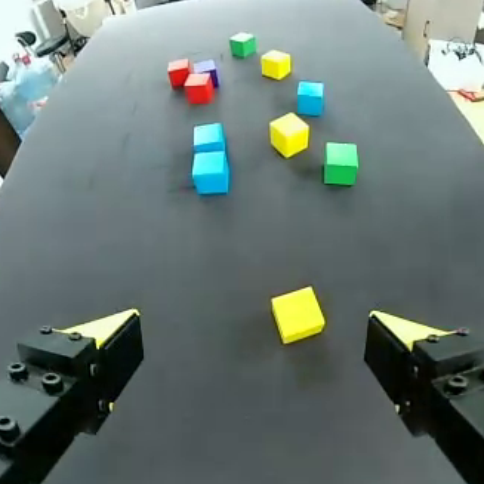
If the blue cube at (210, 166) and the yellow cube at (295, 310) were accidentally swapped, on which side of the blue cube at (210, 166) would the yellow cube at (295, 310) then be, right or left?

left

Discarding the one that sits lower in the picture, which of the yellow cube at (295, 310) or the blue cube at (210, 166) is kept?

the blue cube

When the blue cube at (210, 166) is pulled away from the green cube at (342, 162), which side of the blue cube at (210, 166) goes first, left or right?

left

